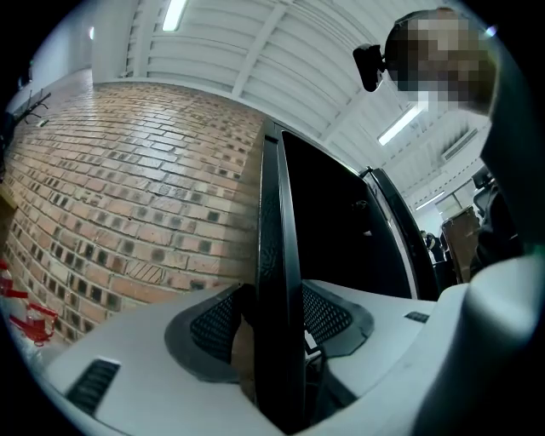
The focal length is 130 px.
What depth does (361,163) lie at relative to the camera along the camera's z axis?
7.034 ft

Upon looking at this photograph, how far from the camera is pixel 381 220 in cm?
28.8

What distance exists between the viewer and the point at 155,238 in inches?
12.61

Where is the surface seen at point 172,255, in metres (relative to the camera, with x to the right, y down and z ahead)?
(-0.308, 0.118, 0.328)

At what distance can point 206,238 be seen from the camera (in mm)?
402

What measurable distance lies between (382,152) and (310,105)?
1723 mm

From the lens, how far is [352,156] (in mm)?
2038

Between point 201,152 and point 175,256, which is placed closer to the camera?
point 175,256

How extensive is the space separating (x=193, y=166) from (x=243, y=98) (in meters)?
1.57

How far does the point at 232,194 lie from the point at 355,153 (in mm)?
2470

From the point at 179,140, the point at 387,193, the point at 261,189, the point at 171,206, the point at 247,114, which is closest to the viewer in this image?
the point at 261,189

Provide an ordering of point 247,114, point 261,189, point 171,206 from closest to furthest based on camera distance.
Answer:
point 261,189, point 171,206, point 247,114

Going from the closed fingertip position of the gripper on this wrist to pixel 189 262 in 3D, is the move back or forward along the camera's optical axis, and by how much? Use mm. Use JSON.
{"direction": "forward", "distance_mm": 233}

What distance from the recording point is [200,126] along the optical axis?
2.111ft

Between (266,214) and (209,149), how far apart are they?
0.67 metres

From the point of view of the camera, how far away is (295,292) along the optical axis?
3.73 inches

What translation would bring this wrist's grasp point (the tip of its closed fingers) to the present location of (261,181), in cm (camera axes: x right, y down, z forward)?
(-1.9, -8.9, 1.9)

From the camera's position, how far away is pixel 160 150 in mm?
449

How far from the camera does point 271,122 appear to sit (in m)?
0.22

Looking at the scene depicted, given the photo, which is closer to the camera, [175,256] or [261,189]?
[261,189]

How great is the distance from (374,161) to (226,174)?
287.7 centimetres

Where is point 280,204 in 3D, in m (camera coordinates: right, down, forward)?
(0.007, -0.012, 0.123)

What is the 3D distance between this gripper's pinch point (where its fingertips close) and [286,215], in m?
0.06

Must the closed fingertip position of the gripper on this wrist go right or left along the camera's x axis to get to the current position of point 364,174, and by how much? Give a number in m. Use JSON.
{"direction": "right", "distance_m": 0.292}

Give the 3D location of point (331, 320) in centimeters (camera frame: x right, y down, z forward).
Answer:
(3.6, 6.4, 6.2)

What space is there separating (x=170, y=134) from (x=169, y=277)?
0.70 m

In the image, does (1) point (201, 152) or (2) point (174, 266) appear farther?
(1) point (201, 152)
